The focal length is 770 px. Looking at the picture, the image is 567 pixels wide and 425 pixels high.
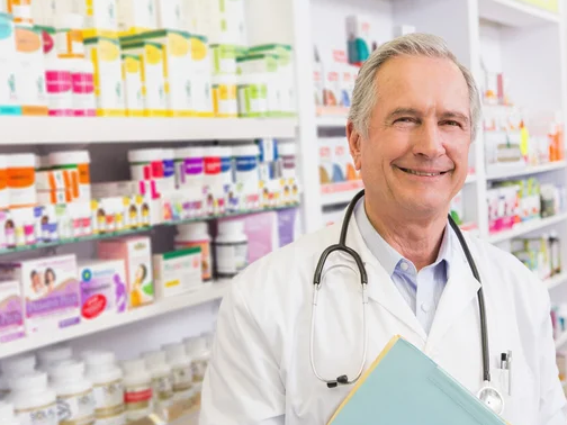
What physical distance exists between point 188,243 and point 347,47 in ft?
4.58

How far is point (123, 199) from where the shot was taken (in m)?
2.28

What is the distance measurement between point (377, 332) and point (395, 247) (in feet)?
0.79

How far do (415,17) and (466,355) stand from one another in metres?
2.76

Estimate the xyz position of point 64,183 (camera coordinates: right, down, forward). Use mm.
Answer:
(-594, -78, 2114)

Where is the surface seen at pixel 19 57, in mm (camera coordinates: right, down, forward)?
(-664, -390, 1965)

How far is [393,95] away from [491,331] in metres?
0.62

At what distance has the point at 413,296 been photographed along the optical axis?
1.90 m

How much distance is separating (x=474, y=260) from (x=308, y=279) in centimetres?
45

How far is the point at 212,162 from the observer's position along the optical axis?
8.31 feet

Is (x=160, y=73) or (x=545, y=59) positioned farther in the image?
(x=545, y=59)

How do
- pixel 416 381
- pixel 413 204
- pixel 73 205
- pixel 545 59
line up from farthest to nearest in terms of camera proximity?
pixel 545 59 → pixel 73 205 → pixel 413 204 → pixel 416 381

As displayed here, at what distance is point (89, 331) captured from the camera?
2.17 meters

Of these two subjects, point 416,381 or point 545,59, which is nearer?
point 416,381

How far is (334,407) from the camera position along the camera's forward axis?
1727 mm

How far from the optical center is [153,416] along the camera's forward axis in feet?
7.76

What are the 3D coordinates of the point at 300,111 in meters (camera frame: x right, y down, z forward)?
(0.06, -0.37, 2.85)

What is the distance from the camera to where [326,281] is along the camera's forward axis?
185 cm

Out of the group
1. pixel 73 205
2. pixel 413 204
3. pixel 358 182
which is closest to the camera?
pixel 413 204

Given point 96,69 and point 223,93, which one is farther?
point 223,93

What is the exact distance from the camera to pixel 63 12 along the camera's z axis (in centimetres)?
223

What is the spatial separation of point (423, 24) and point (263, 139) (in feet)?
5.86

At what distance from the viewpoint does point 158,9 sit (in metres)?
2.50
